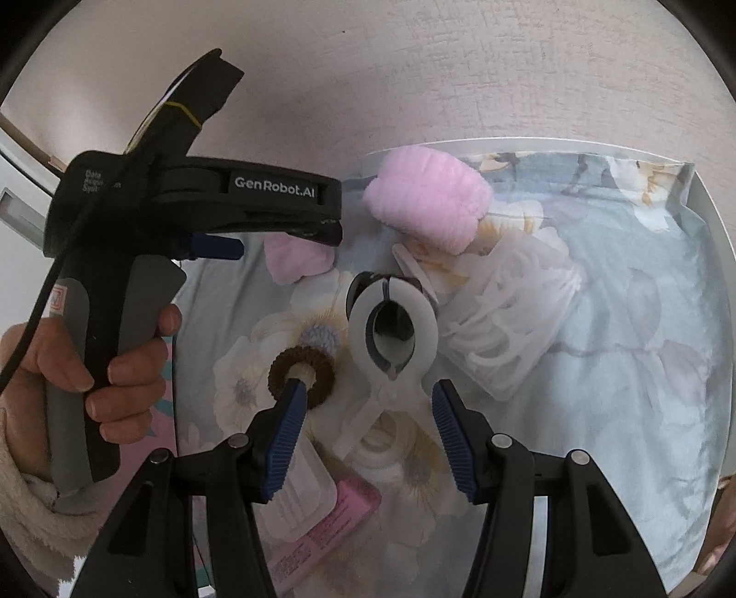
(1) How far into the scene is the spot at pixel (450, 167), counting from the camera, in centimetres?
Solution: 13.8
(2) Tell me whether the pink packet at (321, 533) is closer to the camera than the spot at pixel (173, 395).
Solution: yes
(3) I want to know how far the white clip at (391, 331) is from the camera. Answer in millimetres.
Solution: 134
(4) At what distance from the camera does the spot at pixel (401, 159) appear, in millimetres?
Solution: 147
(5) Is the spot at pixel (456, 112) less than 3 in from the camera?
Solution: no
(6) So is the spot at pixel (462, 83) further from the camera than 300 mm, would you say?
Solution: no
